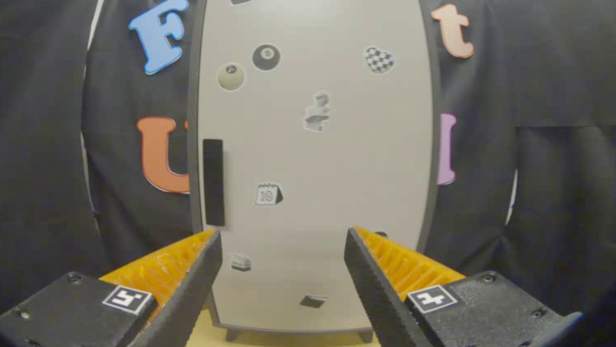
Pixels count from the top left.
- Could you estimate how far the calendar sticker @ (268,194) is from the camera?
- 405 millimeters, roughly.
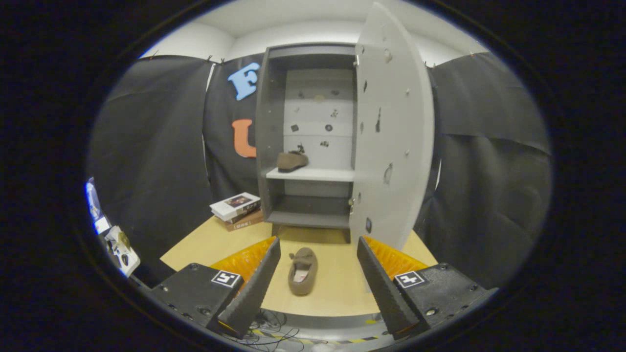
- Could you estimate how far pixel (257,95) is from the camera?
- 470 millimeters, roughly.
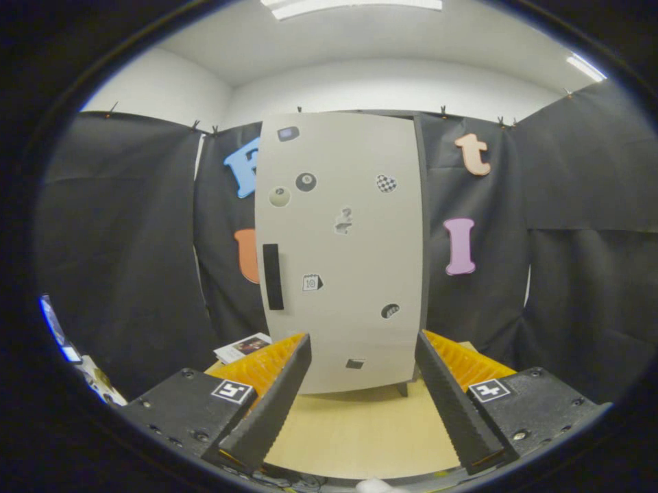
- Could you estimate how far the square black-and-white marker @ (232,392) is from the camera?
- 65 millimeters, roughly.
